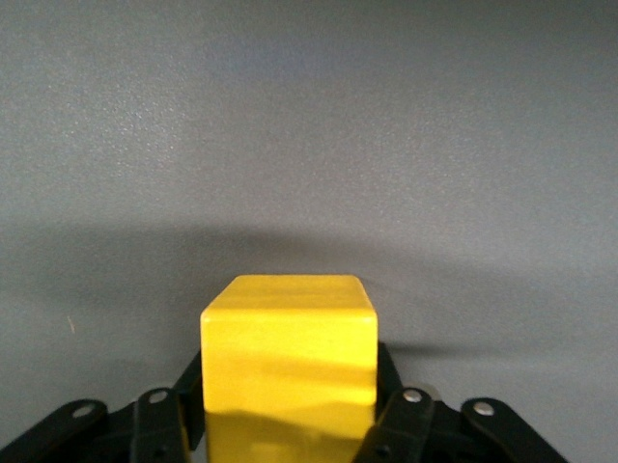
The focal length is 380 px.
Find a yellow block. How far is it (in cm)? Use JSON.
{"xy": [291, 340], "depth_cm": 10.4}
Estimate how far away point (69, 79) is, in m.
0.144
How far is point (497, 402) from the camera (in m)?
0.108
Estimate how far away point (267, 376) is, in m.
0.105
